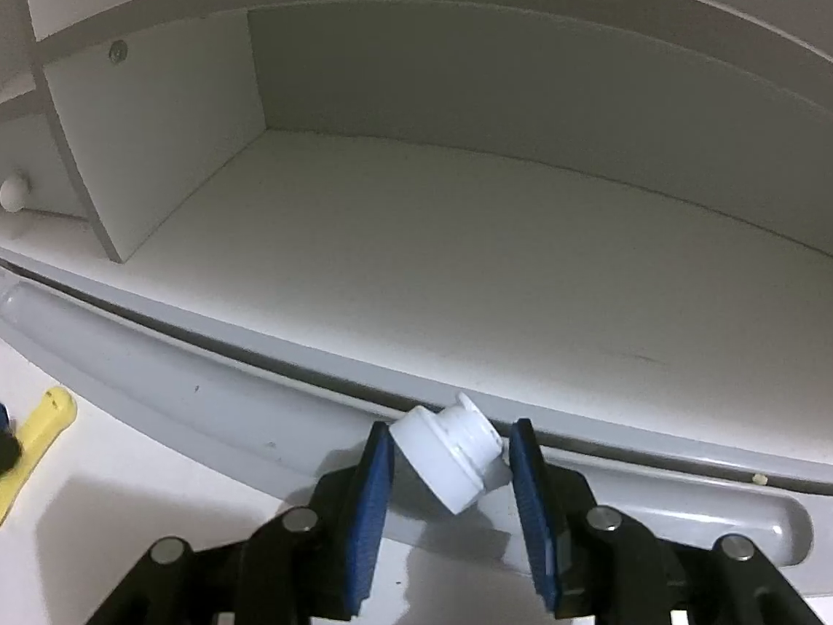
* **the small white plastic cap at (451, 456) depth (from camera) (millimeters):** 108
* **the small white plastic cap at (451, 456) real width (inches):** 0.9
